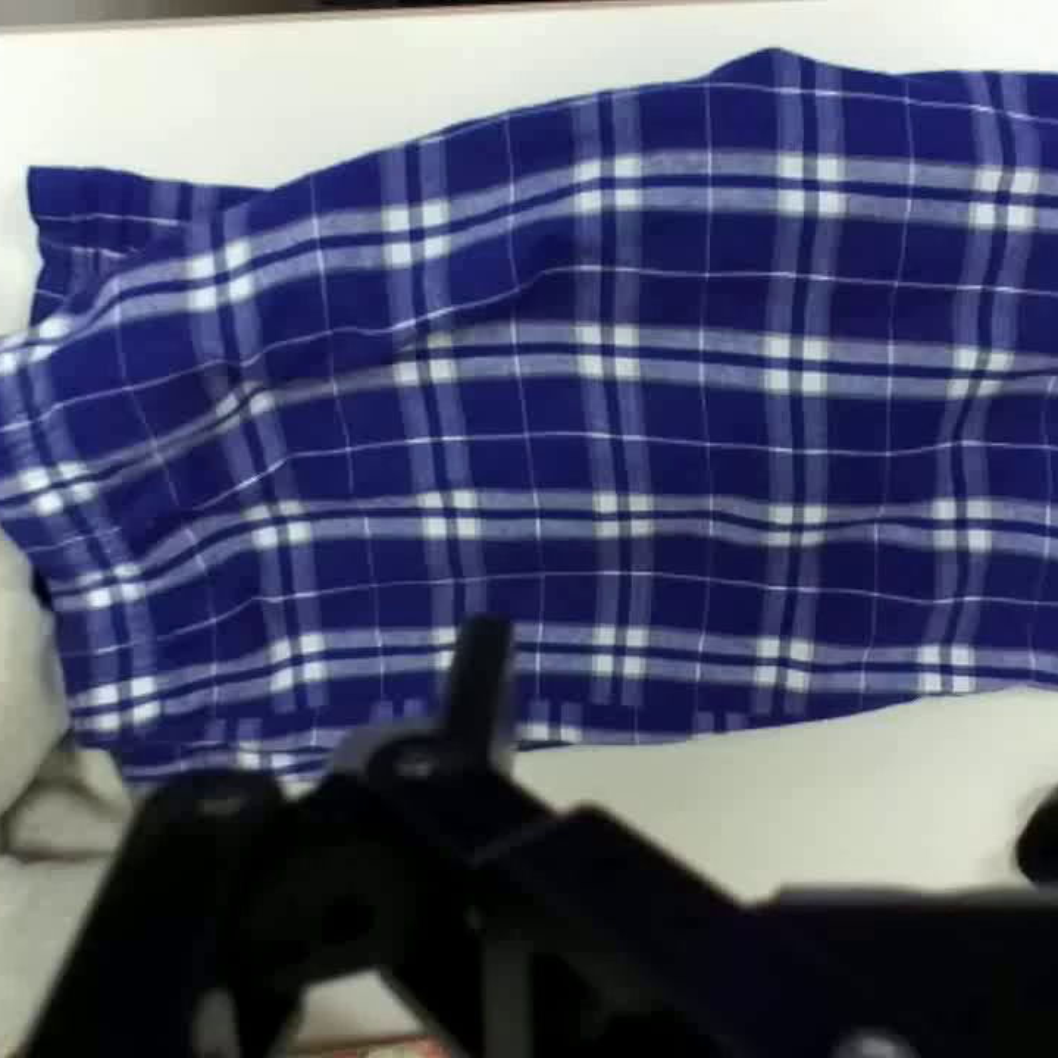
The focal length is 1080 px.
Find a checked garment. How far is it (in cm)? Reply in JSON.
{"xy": [679, 396], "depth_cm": 42.7}
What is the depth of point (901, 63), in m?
0.409
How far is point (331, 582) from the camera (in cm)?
46.1
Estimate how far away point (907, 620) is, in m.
0.453
